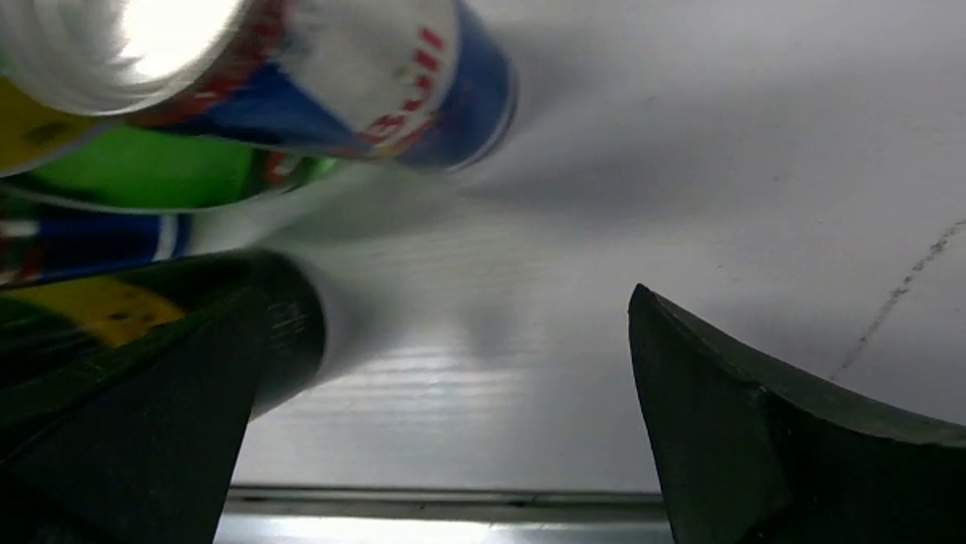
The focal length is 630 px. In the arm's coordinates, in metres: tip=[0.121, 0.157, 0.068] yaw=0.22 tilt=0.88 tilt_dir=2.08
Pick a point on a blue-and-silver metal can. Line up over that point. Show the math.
Blue-and-silver metal can: pixel (312, 42)
Going straight down, the gripper lands at: (512, 280)
Offset right in the picture ≈ -0.003 m
Offset up in the picture ≈ 0.051 m
Picture right, in the arm's axes = (cos(yaw), sin(yaw)) = (cos(0.22), sin(0.22)) = (0.976, 0.218)
Picture up, in the arm's axes = (-sin(yaw), cos(yaw)) = (-0.218, 0.976)
Move = offset right * picture right + offset up * picture up = -0.003 * (0.976, 0.218) + 0.051 * (-0.218, 0.976) = (-0.014, 0.049) m
Goal = tip + move = (0.121, 0.157) + (-0.014, 0.049) = (0.107, 0.206) m
Length of the move = sqrt((-0.014)^2 + 0.049^2) = 0.051 m
Already lined up (within 0.02 m)? 0.051 >= 0.02, so no
